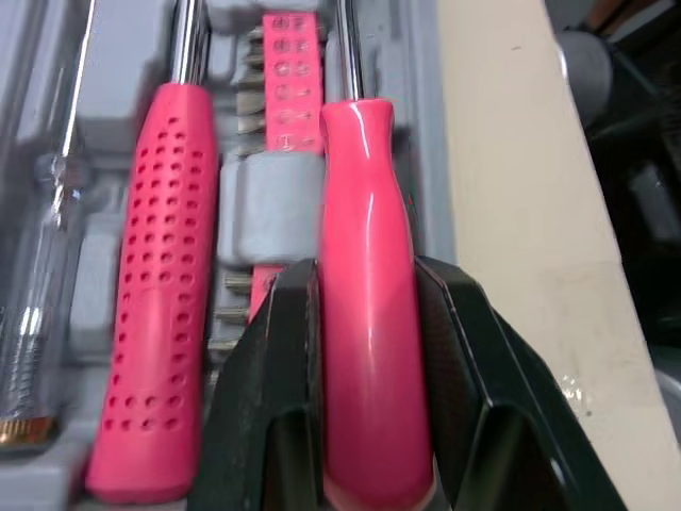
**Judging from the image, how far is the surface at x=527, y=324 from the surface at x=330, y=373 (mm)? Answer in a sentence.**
The segment joining the surface at x=527, y=324 and the surface at x=330, y=373 has a length of 72 mm.

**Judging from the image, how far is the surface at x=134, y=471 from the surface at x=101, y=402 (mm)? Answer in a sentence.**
The segment joining the surface at x=134, y=471 and the surface at x=101, y=402 has a length of 24 mm.

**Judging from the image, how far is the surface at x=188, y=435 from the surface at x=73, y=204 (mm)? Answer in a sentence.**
The segment joining the surface at x=188, y=435 and the surface at x=73, y=204 has a length of 68 mm.

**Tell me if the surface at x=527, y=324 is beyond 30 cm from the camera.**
No.

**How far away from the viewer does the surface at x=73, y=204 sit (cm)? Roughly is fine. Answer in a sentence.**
The camera is separated from the surface at x=73, y=204 by 11 cm.

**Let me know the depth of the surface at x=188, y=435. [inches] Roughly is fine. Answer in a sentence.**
The surface at x=188, y=435 has a depth from the camera of 4 in.

